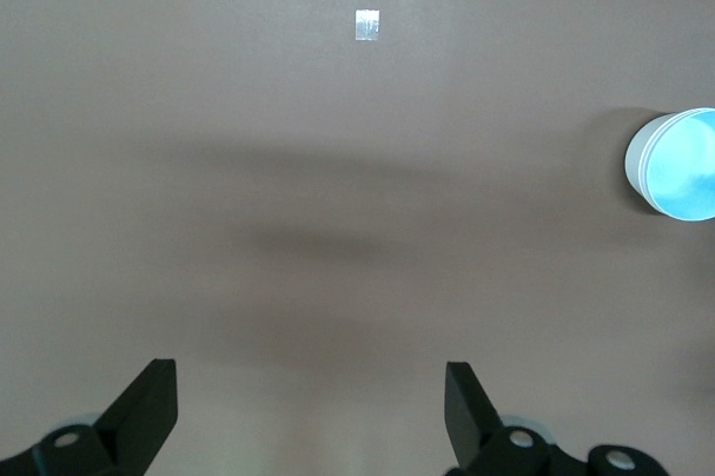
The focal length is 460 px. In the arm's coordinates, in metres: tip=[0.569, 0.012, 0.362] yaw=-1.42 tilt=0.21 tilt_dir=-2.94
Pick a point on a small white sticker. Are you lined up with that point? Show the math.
Small white sticker: pixel (368, 25)
Where the gripper would land: (328, 156)
Error right in the picture ≈ 0.046 m
Error up in the picture ≈ 0.140 m
Picture right, in the arm's axes = (cos(yaw), sin(yaw)) = (cos(-1.42), sin(-1.42)) = (0.150, -0.989)
Picture up, in the arm's axes = (-sin(yaw), cos(yaw)) = (0.989, 0.150)
Move = error right × picture right + error up × picture up = 0.046 × (0.150, -0.989) + 0.140 × (0.989, 0.150) = (0.145, -0.024) m
Target = tip + move = (0.569, 0.012) + (0.145, -0.024) = (0.714, -0.012) m
Distance to move = √(0.145² + (-0.024)²) = 0.147 m
Lined up (within 0.02 m)? 0.147 ≥ 0.02, so no
